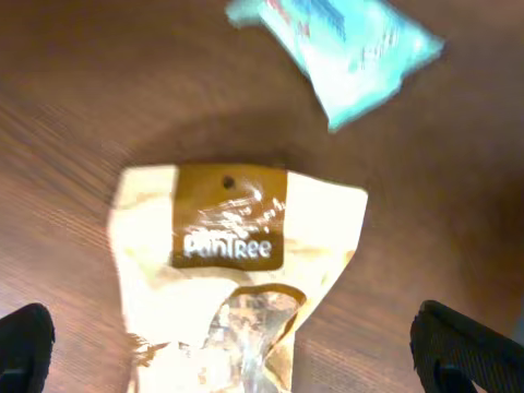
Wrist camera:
### sideways and vertical correction to aim the gripper at the mint wipes pack?
right by 74 millimetres, up by 62 millimetres

### What depth would a depth sensor at the camera report for the mint wipes pack?
230 millimetres

